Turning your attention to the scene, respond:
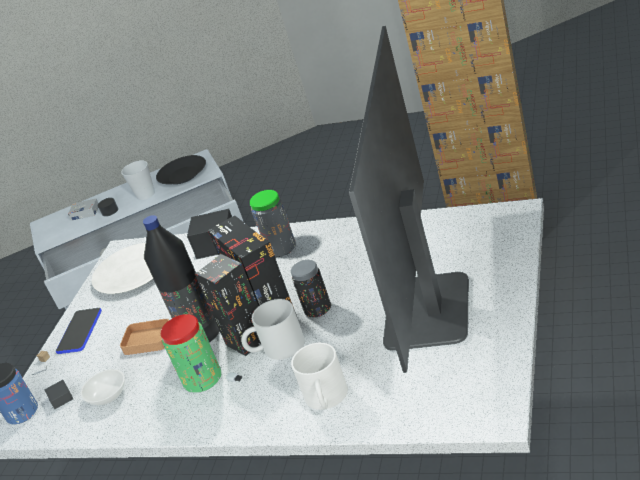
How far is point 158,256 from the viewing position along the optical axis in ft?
6.320

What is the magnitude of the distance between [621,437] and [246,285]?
1238 mm

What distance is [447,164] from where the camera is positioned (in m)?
3.253

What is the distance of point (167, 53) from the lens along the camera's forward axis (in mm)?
4148

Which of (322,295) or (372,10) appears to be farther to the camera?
(372,10)

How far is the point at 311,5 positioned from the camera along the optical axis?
4.182 metres

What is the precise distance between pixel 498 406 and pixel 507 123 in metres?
1.607

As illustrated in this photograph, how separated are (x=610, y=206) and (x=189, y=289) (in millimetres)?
1962

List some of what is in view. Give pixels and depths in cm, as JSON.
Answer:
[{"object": "phone", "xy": [79, 331], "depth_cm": 221.0}, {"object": "jar", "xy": [273, 222], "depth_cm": 219.3}]

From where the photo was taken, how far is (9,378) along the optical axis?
1.950m

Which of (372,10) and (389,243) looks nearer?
(389,243)

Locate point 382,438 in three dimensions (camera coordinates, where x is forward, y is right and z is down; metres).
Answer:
(1.694, 0.111, 0.354)

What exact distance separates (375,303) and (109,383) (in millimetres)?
591

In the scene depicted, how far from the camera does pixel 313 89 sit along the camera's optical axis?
4.436 meters

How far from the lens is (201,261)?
91.69 inches

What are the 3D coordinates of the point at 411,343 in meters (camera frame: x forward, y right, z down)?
(1.863, 0.179, 0.203)

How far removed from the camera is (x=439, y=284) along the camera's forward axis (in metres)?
1.990

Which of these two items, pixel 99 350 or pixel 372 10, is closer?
pixel 99 350
